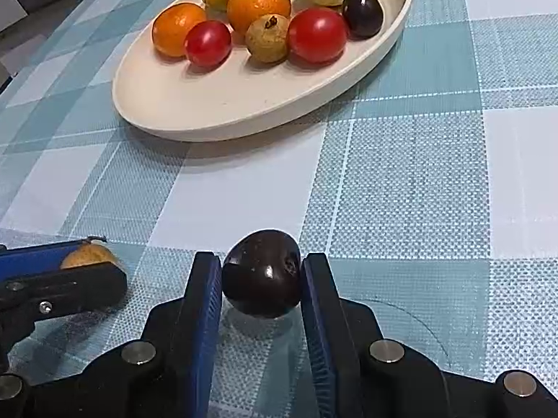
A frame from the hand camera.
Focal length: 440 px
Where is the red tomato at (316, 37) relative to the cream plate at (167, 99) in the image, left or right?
right
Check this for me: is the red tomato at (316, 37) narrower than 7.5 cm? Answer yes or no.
yes
